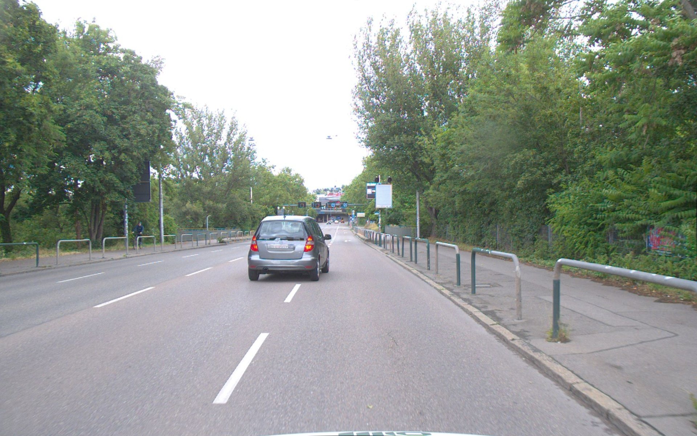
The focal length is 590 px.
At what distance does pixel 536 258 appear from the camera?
70.7ft

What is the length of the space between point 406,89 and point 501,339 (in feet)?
124

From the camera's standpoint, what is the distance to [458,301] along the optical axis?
10785mm

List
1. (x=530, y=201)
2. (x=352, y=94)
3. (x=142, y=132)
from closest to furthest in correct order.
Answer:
1. (x=530, y=201)
2. (x=142, y=132)
3. (x=352, y=94)

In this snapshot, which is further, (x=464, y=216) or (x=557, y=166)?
(x=464, y=216)

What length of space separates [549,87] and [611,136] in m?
3.99

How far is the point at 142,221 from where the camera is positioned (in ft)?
155

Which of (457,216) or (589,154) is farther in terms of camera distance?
(457,216)

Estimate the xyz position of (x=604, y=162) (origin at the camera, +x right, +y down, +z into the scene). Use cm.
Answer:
(731, -146, 1710)

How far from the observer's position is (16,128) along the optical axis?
19.6 meters

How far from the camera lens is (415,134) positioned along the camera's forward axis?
45909mm

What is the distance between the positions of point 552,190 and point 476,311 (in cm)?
1405

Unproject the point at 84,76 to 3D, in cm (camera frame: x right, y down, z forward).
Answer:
(-1568, -763, 3411)

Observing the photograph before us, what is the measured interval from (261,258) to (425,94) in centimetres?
3197

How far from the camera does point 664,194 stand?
13.1m

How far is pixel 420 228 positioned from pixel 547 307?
133 ft

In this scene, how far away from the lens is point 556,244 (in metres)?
19.3

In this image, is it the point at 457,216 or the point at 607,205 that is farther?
the point at 457,216

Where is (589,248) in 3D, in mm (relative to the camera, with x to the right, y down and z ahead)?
(6566, 916, 16398)

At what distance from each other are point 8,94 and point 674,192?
68.7ft

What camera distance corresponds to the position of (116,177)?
107 ft

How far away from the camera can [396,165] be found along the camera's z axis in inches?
1802

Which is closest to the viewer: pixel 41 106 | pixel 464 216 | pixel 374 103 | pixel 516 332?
pixel 516 332
